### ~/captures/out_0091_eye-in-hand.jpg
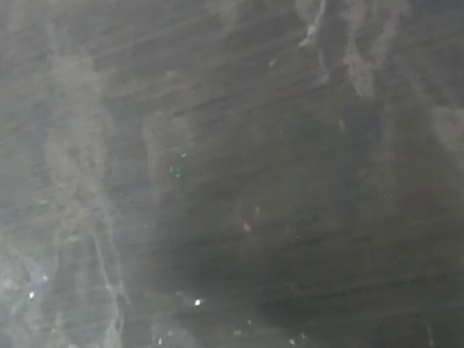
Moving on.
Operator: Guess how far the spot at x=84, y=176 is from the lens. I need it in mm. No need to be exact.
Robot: 126
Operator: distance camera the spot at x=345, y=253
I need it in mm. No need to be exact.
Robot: 103
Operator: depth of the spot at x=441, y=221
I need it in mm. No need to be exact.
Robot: 95
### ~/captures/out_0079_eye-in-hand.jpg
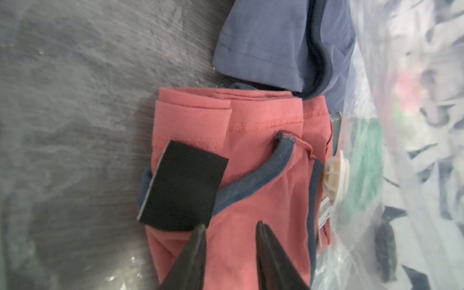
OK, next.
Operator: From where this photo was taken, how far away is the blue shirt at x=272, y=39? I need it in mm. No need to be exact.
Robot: 132
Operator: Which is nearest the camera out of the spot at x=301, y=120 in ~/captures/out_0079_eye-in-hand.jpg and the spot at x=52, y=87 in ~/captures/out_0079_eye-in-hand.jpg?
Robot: spot at x=52, y=87 in ~/captures/out_0079_eye-in-hand.jpg
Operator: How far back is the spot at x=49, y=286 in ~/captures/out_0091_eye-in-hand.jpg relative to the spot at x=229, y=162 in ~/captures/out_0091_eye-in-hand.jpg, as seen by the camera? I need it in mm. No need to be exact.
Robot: 24
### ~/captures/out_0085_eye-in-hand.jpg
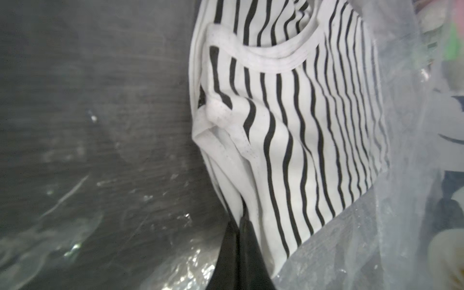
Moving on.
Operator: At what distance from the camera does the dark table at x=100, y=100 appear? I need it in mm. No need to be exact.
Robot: 83
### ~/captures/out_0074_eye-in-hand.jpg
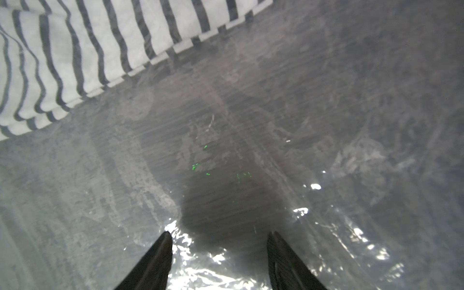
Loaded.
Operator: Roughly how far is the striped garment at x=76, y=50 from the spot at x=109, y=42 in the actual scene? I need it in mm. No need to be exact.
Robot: 29
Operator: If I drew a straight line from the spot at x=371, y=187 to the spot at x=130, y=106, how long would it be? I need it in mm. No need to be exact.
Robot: 154
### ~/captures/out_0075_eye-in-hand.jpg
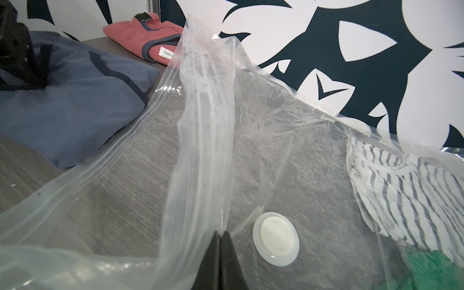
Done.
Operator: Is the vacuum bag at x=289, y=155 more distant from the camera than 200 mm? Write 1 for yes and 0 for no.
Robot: 1
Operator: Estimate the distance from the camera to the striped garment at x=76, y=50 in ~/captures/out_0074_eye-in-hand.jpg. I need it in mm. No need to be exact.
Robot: 120
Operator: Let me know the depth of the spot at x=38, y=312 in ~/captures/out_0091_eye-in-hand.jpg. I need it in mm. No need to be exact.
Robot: 137
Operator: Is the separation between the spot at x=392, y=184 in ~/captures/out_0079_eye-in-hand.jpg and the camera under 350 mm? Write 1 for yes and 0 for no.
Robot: 0
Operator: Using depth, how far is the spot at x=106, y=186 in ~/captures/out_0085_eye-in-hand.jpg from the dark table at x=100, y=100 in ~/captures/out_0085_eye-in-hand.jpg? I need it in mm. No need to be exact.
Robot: 41
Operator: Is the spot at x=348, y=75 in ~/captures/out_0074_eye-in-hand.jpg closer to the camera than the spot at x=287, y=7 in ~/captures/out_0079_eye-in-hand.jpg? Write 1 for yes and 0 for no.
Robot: 1
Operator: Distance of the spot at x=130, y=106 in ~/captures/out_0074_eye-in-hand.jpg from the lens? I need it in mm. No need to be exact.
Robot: 114
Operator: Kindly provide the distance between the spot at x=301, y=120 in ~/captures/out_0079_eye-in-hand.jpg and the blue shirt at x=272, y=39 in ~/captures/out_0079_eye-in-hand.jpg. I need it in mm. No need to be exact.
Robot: 62
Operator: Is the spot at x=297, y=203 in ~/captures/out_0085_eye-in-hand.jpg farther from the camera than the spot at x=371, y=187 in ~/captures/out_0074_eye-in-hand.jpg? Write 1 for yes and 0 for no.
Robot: 1
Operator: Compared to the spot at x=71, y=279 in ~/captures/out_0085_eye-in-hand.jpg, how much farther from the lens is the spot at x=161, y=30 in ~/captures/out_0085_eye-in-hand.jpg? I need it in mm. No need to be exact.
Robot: 23
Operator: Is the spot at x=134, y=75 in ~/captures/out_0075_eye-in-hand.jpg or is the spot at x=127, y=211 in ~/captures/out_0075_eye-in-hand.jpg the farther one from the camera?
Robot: spot at x=134, y=75 in ~/captures/out_0075_eye-in-hand.jpg
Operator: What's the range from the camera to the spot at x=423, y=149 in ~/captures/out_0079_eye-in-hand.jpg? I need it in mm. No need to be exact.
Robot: 581
